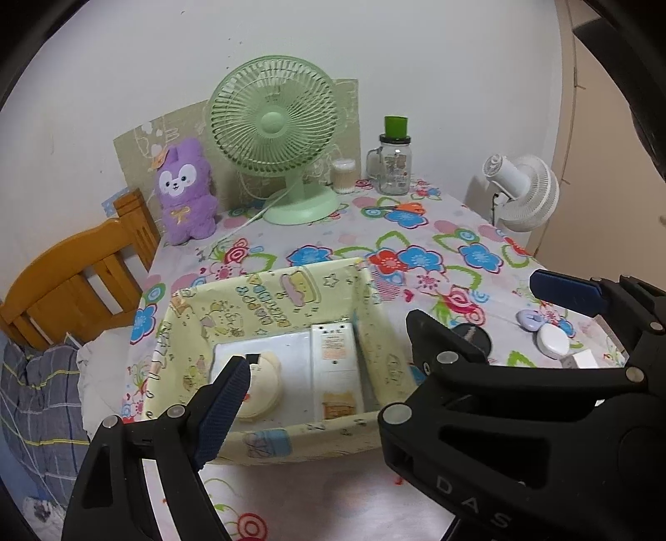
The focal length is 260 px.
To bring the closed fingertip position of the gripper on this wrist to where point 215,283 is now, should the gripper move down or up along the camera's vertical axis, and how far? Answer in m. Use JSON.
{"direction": "up", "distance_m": 0.042}

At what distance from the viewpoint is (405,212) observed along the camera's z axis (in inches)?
19.49

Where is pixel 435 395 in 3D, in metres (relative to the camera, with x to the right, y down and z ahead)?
(0.029, 0.030, 0.065)

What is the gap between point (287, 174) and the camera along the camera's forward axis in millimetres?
409

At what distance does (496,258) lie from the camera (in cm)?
37.7

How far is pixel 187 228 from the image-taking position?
456 millimetres

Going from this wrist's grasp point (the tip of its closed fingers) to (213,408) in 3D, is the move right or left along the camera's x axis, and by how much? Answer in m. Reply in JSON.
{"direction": "left", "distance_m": 0.042}

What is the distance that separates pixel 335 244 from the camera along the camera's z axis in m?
0.427

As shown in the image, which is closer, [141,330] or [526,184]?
[141,330]

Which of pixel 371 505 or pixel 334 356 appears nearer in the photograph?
pixel 371 505

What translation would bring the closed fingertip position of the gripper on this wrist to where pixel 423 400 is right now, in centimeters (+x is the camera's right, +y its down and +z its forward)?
(2.5, -0.4, -6.6)

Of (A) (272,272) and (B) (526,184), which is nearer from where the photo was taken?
(A) (272,272)

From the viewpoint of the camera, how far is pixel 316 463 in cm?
19.2

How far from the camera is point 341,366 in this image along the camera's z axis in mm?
234

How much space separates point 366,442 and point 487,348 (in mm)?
177

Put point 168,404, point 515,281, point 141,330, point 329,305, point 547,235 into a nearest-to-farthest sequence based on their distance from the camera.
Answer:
point 168,404 → point 329,305 → point 141,330 → point 515,281 → point 547,235

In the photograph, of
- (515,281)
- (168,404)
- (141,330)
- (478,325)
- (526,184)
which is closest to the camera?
(168,404)

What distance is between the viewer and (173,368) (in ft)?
0.598

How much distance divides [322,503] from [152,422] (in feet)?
0.583

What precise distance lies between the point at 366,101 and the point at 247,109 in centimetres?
35.9

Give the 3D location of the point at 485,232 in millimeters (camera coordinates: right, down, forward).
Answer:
(296, -116, 436)

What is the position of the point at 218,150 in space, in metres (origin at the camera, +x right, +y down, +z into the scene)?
(-0.194, -0.234, 0.346)

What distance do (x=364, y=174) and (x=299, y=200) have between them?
0.238 m

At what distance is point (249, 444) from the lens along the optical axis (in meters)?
0.124

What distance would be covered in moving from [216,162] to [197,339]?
1.459 ft

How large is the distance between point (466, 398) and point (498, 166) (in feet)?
2.651

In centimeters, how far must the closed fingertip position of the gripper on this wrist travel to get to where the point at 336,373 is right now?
10.6
